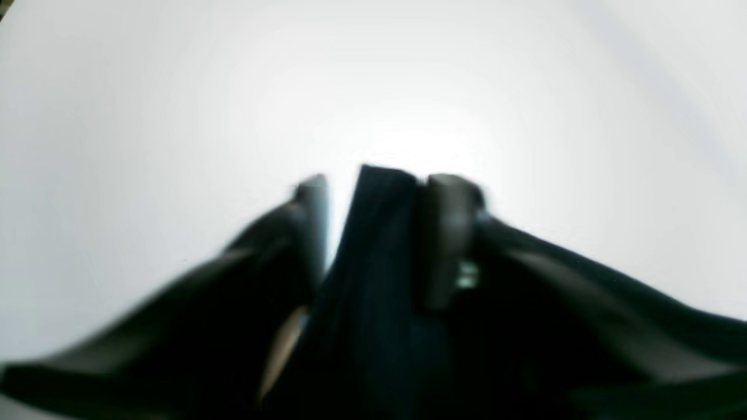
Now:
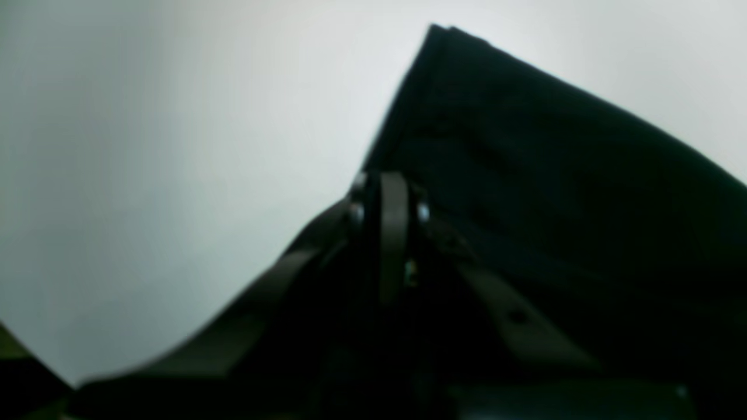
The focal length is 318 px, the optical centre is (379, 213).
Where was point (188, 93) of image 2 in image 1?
out of view
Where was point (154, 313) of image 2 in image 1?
out of view
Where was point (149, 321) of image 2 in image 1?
out of view
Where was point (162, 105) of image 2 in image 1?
out of view
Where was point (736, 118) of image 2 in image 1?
out of view
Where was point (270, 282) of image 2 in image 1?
on the gripper
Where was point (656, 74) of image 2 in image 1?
out of view
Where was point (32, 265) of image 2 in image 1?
out of view
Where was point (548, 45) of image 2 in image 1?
out of view
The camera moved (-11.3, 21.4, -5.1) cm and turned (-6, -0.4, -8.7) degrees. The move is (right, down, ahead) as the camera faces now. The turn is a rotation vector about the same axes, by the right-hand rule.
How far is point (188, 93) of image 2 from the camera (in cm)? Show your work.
In image 1: out of view, so can't triangulate
Depth ≈ 14.5 cm
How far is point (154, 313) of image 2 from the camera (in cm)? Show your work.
In image 1: out of view, so can't triangulate
Depth ≈ 13.8 cm
